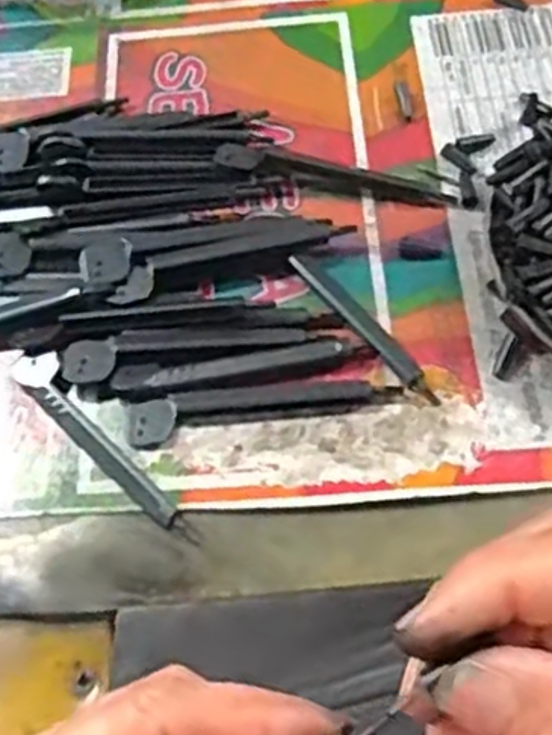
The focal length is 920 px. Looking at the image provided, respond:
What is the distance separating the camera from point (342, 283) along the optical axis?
0.336 meters

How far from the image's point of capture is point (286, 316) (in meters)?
0.327

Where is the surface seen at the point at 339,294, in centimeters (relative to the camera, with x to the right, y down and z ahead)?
(2.3, -2.7, 33.4)

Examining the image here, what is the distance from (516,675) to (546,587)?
1.7cm

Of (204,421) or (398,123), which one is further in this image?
(398,123)

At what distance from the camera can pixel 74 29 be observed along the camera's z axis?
41.0 cm

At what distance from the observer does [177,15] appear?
0.413m

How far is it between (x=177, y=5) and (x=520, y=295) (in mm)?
221

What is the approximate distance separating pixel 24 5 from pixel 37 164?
0.361ft

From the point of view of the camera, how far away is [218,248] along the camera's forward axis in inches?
13.40

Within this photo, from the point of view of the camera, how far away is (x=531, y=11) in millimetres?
395

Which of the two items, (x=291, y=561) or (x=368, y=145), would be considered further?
(x=368, y=145)

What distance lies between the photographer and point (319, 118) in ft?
1.236

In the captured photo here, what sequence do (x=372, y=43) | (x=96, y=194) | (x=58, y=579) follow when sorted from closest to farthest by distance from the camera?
(x=58, y=579) < (x=96, y=194) < (x=372, y=43)

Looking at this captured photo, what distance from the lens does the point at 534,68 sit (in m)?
0.380

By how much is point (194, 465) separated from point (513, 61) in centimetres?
22.0

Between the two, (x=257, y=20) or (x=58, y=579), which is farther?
(x=257, y=20)

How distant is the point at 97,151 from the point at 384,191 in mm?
115

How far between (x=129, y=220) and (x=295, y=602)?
151 millimetres

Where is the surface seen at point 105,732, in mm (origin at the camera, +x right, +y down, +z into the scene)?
(-35, 74, 198)

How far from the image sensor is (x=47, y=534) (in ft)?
0.970

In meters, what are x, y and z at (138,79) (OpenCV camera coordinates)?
(-0.060, -0.126, 0.389)

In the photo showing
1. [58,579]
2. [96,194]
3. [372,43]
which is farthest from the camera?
[372,43]
